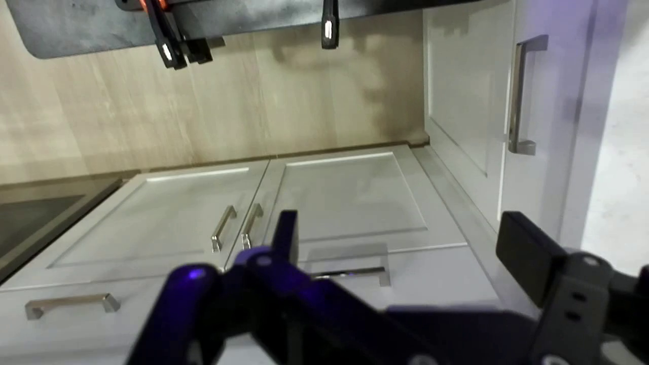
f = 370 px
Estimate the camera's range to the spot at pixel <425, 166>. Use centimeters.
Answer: Its depth is about 100 cm.
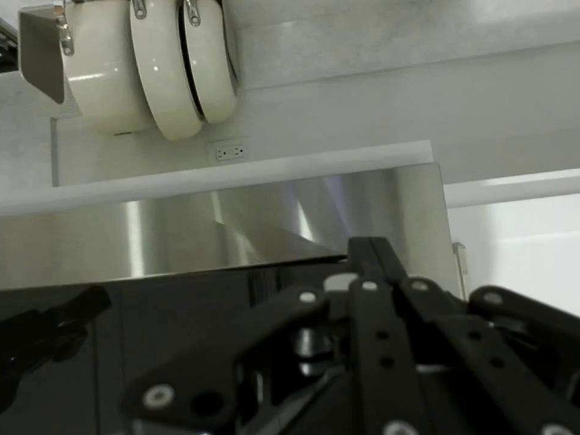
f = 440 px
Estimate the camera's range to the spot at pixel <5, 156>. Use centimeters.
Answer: Its depth is about 111 cm.
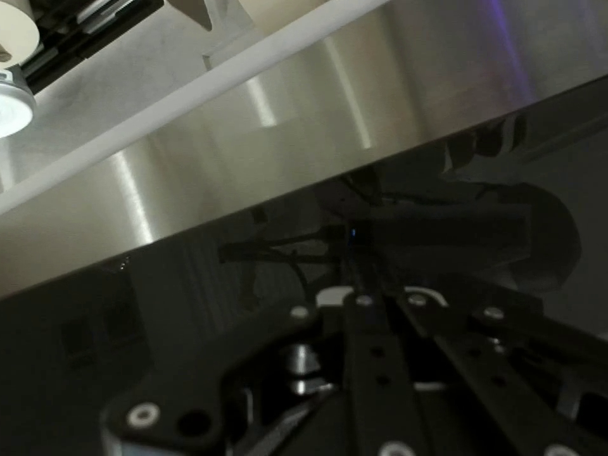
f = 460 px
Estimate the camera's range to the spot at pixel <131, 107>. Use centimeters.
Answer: Its depth is about 106 cm.
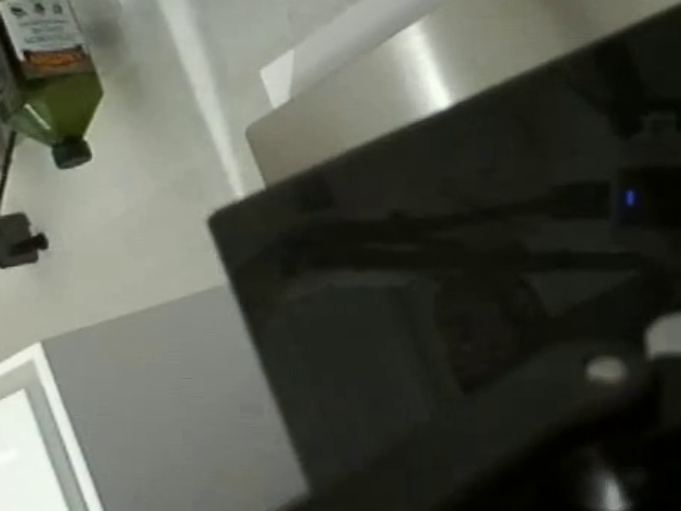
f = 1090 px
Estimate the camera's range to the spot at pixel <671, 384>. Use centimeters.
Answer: Its depth is about 12 cm.
